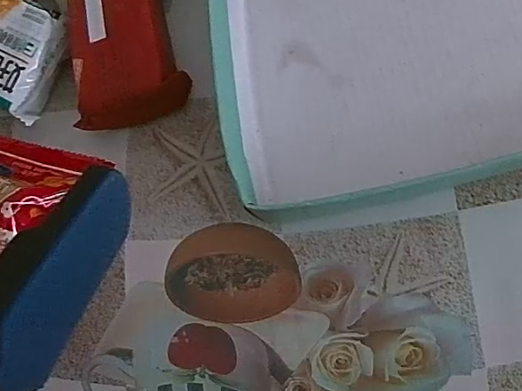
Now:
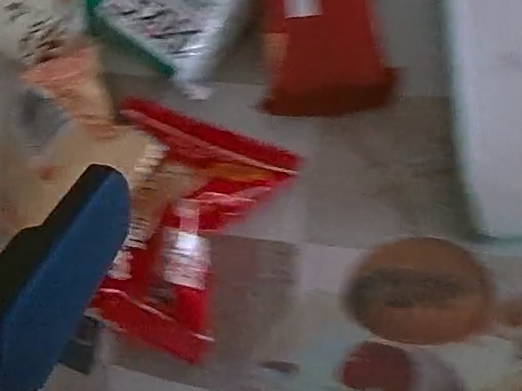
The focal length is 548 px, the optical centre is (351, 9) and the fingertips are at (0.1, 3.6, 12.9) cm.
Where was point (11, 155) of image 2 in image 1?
out of view
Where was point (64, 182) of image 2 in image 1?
out of view
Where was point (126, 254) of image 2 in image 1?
out of view
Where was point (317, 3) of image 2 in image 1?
[104, 28]
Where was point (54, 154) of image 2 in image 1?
out of view
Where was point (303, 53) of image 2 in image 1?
[96, 73]
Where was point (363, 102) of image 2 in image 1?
[162, 109]
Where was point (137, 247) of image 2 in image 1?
out of view
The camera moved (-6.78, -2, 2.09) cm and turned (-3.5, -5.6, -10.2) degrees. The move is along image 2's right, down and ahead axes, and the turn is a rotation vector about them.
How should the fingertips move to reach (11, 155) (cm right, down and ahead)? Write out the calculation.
Match in image 1: out of view, so can't triangulate
Depth by eye ≈ 15.1 cm
Right of the camera ≈ -11.2 cm
Down from the camera ≈ 4.8 cm
Offset = (right, down, depth) - fingertips = (-11.2, 4.8, 15.1) - (0.1, 3.6, 12.9) = (-11.3, 1.2, 2.2) cm
Is that point where the fingertips would close? no
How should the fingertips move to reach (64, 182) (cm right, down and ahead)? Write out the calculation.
Match in image 1: out of view, so can't triangulate
Depth by eye ≈ 14.1 cm
Right of the camera ≈ -8.5 cm
Down from the camera ≈ 5.1 cm
Offset = (right, down, depth) - fingertips = (-8.5, 5.1, 14.1) - (0.1, 3.6, 12.9) = (-8.6, 1.5, 1.2) cm
Is that point where the fingertips would close? no
